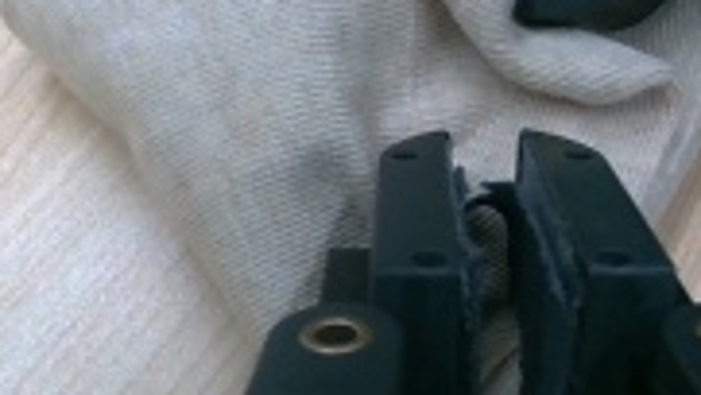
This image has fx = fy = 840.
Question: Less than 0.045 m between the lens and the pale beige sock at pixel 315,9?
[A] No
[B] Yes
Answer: A

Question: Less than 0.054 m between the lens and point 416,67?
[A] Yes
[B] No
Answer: B

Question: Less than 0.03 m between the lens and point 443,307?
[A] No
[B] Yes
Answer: A

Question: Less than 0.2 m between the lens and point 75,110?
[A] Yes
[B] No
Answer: A

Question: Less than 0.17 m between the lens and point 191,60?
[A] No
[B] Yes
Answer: B

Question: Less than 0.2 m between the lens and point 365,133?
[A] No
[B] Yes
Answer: B

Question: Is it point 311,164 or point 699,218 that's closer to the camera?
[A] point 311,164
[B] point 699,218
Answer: A

